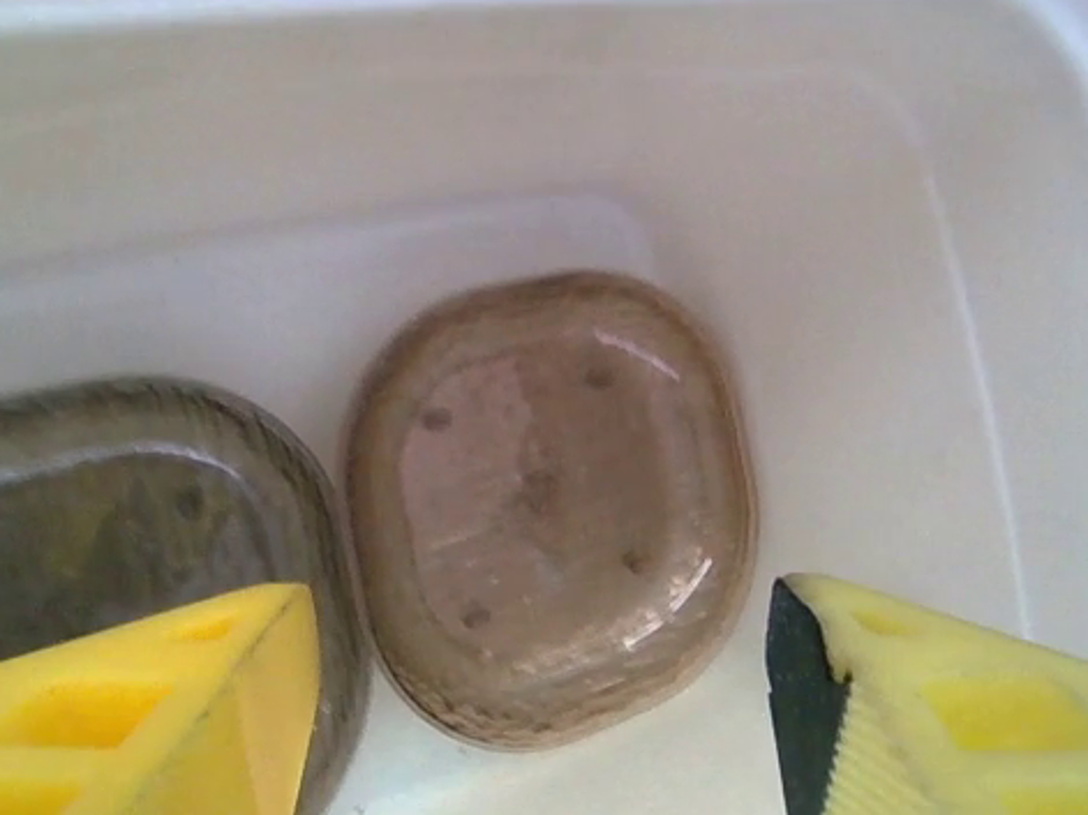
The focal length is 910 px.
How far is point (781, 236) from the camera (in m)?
0.290
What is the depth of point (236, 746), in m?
0.072
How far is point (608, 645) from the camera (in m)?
0.323
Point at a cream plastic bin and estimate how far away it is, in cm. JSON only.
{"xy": [825, 137], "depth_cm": 24.1}
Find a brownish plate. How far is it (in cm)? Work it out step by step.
Pixel: (548, 479)
Edges: (502, 287), (598, 727)
Size in the image = sqrt((598 - 502)**2 + (727 - 287)**2) = 450 px
Physical size ~ 15.2 cm
Distance = focal length * physical size / size in the image = 910 * 15.2 / 450 = 30.7 cm
